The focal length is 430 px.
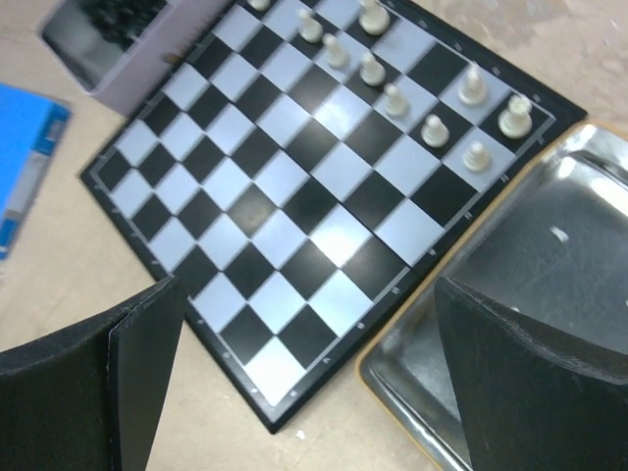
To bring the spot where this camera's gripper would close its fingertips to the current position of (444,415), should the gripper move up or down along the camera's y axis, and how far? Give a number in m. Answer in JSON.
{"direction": "down", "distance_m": 0.092}

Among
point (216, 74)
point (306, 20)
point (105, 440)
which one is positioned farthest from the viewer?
point (216, 74)

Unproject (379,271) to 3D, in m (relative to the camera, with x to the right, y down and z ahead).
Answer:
(0.042, 0.023, 0.275)

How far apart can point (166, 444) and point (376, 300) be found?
19.5 centimetres

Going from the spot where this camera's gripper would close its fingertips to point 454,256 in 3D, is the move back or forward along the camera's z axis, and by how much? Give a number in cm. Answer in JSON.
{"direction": "forward", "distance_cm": 9.8}

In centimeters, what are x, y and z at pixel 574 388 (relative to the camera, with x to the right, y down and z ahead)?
(4.3, 2.5, 7.0)

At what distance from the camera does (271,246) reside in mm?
303

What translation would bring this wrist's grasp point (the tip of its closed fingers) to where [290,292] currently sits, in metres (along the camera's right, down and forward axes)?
(-0.014, 0.022, 0.142)

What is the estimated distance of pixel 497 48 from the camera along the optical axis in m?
0.30

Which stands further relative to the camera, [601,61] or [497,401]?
[601,61]

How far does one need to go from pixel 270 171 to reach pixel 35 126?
0.839ft

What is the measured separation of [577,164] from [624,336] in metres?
0.10

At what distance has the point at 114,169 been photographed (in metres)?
0.36

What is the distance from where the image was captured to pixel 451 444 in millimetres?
251

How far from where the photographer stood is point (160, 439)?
31.8 cm

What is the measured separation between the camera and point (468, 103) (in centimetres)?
27.7

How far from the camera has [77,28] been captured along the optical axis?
15.98 inches

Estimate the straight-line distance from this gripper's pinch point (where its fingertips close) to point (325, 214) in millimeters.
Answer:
149

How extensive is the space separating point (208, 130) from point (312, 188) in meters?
0.10

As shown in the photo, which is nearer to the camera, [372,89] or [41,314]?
[372,89]

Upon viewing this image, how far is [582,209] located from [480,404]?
0.20 m

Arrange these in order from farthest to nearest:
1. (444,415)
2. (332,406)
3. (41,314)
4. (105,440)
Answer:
(41,314) > (332,406) > (444,415) > (105,440)

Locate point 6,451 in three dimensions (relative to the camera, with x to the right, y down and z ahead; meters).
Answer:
(-0.047, 0.033, 0.063)

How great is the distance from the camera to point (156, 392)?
4.81 inches

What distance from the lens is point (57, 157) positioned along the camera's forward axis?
413 mm

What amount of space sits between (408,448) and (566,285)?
0.455ft
